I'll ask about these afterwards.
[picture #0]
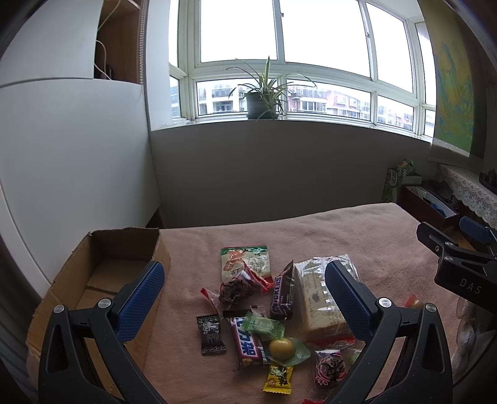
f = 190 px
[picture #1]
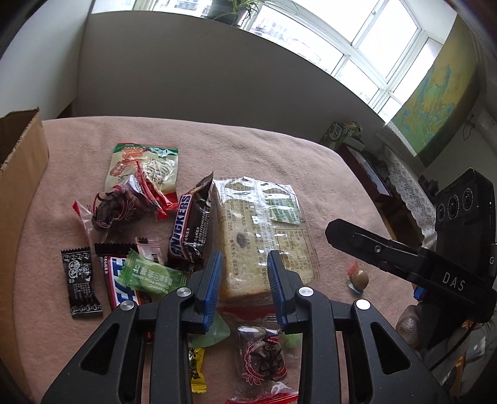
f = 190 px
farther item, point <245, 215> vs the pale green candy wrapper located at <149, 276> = point <245, 215>
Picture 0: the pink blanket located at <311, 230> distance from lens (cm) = 35
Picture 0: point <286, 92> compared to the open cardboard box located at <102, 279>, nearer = open cardboard box located at <102, 279>
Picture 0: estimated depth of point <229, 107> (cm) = 134
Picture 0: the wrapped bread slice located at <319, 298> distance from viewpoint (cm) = 19
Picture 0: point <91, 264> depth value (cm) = 25
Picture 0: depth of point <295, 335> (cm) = 18
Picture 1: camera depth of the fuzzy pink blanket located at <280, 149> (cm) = 31
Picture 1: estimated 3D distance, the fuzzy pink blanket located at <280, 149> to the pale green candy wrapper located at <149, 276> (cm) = 28
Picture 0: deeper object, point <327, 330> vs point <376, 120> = point <376, 120>
